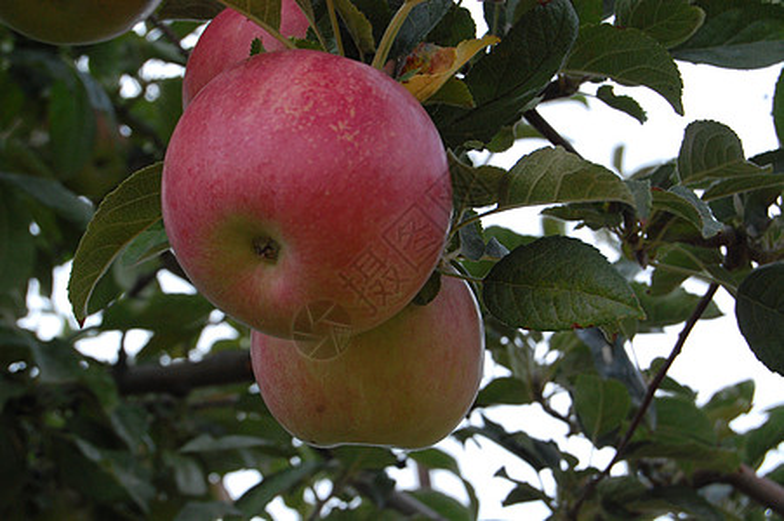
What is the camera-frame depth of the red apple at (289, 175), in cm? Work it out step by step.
Edge pixels: (161, 194), (451, 194)
Real span across the line of sight ≈ 7.4 cm
Apparent span = 451 - 161 = 290 px
Focal length ≈ 1780 px
Distance from the camera = focal length · real span / apparent span = 1780 · 7.4 / 290 = 45.4 cm
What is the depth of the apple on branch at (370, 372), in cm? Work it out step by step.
Edge pixels: (251, 363), (484, 363)
Real span across the line of sight ≈ 6.9 cm
Apparent span = 484 - 251 = 233 px
Distance from the camera = focal length · real span / apparent span = 1780 · 6.9 / 233 = 52.7 cm
